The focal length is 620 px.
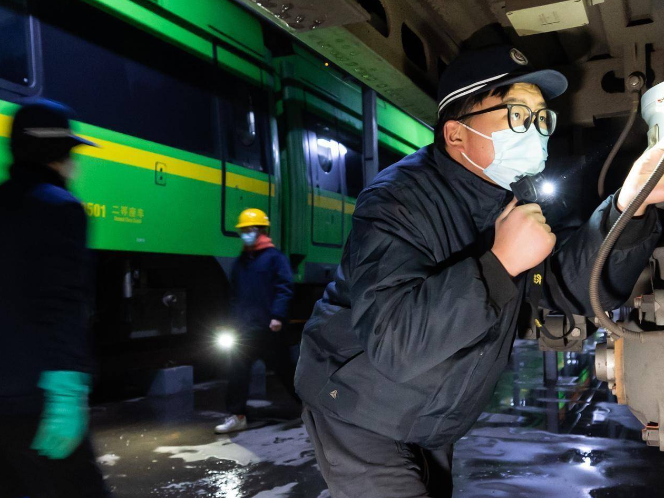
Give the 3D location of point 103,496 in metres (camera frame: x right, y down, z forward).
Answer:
(-0.77, 0.85, 2.10)

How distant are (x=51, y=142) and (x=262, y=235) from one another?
323 centimetres

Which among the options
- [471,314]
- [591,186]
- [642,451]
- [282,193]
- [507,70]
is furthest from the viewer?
[282,193]

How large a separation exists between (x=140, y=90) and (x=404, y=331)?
422cm

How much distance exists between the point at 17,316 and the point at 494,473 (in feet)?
8.78

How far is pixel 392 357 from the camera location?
1.31 metres

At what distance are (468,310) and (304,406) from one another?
587 millimetres

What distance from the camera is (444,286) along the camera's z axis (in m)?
1.30

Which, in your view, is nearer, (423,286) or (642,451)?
(423,286)

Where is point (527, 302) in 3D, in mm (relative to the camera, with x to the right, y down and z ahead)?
(627, 173, 1925)

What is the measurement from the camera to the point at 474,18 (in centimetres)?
202

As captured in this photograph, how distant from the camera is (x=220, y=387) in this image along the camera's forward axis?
261 inches

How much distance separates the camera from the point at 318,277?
682 cm

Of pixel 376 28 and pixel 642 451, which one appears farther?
pixel 642 451

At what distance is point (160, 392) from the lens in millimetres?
5658

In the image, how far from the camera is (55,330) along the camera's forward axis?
1.98 metres

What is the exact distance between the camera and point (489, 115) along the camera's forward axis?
65.2 inches

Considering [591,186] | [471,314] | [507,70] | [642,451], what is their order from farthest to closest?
[642,451], [591,186], [507,70], [471,314]

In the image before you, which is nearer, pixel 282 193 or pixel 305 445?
pixel 305 445

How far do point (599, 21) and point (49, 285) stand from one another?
6.33ft

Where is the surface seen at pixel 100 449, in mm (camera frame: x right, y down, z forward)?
(-1561, 1374, 4224)

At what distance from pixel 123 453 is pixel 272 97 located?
3764 mm

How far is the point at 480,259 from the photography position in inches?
53.8
